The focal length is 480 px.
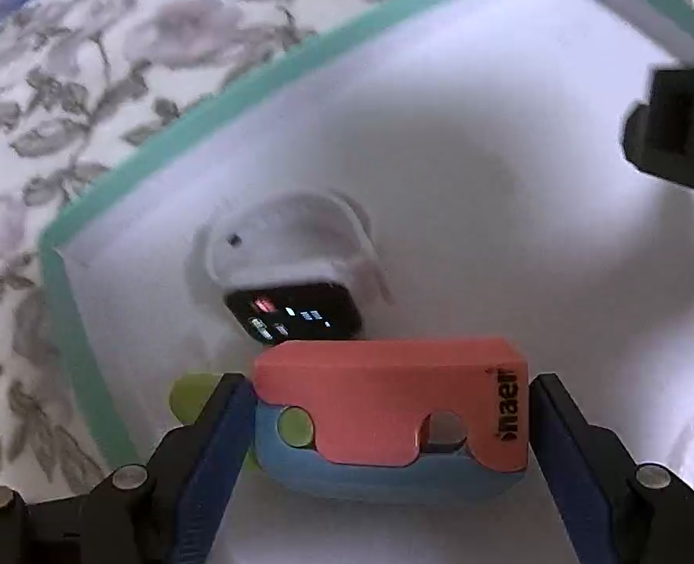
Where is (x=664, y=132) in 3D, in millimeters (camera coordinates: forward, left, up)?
(64, -52, 24)

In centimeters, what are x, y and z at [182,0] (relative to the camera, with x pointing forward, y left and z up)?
(24.0, 10.2, 16.5)

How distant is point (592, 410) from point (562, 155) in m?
0.095

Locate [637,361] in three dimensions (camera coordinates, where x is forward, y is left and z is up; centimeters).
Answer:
(13.6, -9.4, -2.7)

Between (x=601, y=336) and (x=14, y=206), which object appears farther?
(x=14, y=206)

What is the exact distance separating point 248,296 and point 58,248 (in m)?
0.100

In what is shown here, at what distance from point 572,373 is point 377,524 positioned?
0.250 ft

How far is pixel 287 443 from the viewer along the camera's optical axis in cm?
11.4

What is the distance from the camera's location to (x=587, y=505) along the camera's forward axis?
0.072 meters

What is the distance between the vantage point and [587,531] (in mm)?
70

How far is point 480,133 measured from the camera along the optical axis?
175mm

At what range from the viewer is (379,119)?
0.603 ft

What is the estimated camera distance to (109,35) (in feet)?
0.789

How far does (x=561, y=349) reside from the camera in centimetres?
14.2

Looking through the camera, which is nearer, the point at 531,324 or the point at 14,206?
the point at 531,324

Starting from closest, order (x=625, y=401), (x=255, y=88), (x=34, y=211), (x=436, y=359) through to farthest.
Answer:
(x=436, y=359) < (x=625, y=401) < (x=255, y=88) < (x=34, y=211)

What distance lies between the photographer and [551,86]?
179mm

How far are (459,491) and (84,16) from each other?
34.2 centimetres

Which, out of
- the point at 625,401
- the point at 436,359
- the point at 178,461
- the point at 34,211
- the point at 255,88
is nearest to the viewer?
the point at 178,461

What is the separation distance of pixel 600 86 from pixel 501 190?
76mm

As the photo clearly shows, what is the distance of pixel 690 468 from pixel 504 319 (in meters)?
0.084

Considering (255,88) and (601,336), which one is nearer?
(601,336)

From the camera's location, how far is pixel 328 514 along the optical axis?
13.5 centimetres
